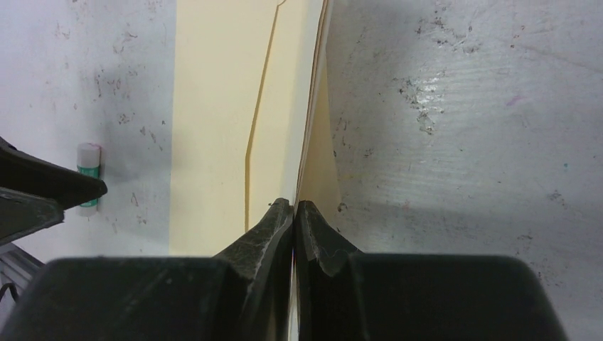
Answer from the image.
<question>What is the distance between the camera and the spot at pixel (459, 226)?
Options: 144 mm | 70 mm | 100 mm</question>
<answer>144 mm</answer>
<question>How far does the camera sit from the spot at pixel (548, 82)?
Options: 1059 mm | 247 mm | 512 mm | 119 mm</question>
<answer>119 mm</answer>
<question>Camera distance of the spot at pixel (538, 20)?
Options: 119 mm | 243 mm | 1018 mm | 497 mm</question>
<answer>119 mm</answer>
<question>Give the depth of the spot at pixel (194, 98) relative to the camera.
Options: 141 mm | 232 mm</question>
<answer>232 mm</answer>
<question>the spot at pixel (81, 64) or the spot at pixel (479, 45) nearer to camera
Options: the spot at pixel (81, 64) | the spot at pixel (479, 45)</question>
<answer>the spot at pixel (479, 45)</answer>
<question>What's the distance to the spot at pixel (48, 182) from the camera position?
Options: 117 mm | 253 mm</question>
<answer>253 mm</answer>
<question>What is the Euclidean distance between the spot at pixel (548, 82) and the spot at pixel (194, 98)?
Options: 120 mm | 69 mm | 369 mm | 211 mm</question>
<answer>211 mm</answer>
